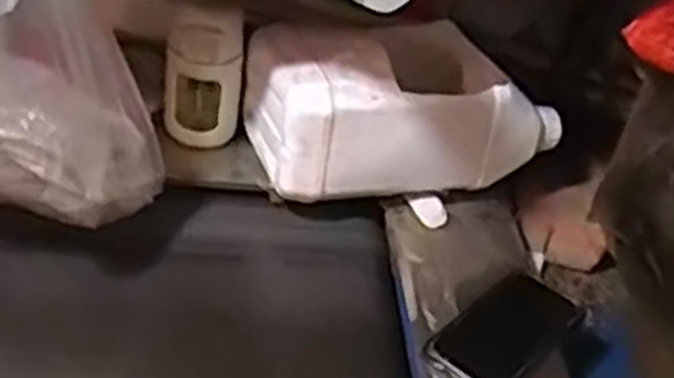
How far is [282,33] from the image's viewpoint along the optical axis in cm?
100.2

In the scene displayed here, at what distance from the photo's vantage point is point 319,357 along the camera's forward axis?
0.80 meters

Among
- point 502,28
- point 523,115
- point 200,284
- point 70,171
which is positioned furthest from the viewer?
point 502,28

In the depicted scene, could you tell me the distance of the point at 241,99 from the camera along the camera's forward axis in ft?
3.28

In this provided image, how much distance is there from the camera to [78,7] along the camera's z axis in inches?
29.61

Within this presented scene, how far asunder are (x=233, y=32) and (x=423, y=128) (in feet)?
0.71

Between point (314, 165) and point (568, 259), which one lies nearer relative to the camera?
point (314, 165)

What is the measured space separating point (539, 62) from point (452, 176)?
0.24m

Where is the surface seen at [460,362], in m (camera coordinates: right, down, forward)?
(0.101, 0.143, 0.792)

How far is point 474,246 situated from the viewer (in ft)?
3.09

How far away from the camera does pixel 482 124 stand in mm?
927

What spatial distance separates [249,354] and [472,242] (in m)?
0.26

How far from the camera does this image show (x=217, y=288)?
2.747 feet

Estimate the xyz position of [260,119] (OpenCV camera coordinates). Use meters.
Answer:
(-0.079, -0.071, 0.983)

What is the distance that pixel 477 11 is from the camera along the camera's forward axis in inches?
42.73

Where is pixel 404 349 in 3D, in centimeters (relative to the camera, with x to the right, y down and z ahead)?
(5.7, 13.6, 81.3)

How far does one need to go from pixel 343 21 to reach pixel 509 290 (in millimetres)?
343

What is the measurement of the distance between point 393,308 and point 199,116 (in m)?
0.30

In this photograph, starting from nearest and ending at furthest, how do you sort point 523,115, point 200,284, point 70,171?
point 70,171 → point 200,284 → point 523,115

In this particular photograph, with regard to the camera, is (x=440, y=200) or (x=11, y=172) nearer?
(x=11, y=172)

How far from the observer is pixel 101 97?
0.79m

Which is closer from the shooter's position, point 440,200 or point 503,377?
point 503,377

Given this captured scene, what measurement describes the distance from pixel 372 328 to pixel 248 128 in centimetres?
27.9
